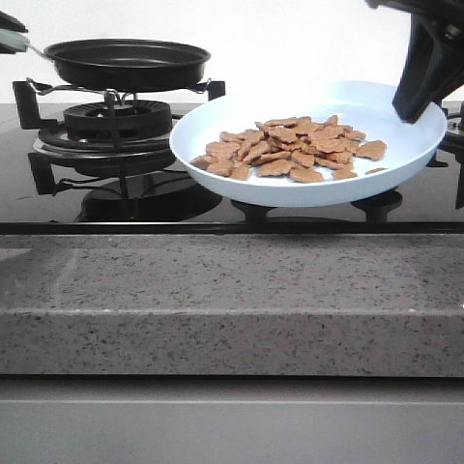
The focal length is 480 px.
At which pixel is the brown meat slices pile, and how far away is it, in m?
(319, 149), 0.300 m
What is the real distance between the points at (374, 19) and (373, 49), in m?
0.04
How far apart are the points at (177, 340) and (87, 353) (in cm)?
4.8
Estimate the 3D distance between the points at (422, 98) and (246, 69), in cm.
49.7
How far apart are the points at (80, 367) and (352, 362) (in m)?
0.14
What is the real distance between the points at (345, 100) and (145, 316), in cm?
24.8
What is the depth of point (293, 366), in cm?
24.5
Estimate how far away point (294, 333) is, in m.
0.24
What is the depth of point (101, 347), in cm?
24.3
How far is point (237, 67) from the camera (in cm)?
76.8
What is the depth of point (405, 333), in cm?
23.6
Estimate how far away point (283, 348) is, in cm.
24.1
